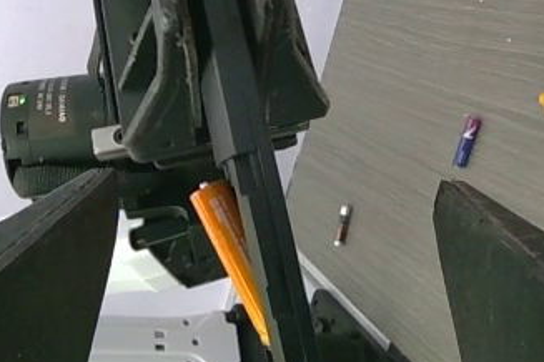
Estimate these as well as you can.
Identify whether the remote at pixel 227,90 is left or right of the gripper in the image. left
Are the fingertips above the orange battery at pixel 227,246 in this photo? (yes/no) Yes
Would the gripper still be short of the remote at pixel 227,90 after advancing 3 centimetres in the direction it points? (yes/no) No
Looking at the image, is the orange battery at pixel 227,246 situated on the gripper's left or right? left
